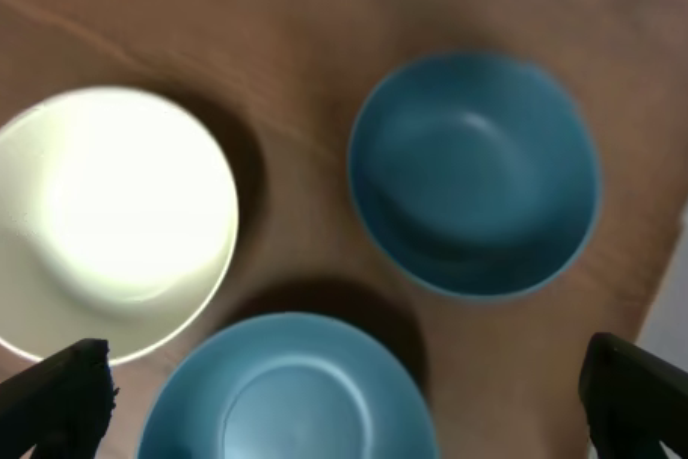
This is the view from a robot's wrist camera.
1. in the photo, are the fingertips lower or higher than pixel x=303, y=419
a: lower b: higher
b: higher
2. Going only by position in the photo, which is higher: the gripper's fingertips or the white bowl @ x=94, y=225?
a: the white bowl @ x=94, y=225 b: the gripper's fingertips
a: the white bowl @ x=94, y=225
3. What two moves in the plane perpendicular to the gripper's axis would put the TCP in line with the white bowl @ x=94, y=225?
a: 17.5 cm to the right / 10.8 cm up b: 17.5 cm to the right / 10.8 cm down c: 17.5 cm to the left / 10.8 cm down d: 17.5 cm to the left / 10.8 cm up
c: 17.5 cm to the left / 10.8 cm down
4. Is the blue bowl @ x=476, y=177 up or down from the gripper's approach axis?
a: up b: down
b: down
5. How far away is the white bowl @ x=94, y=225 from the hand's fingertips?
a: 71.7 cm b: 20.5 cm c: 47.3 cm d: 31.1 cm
d: 31.1 cm
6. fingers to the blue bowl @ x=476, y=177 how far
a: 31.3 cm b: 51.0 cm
a: 31.3 cm
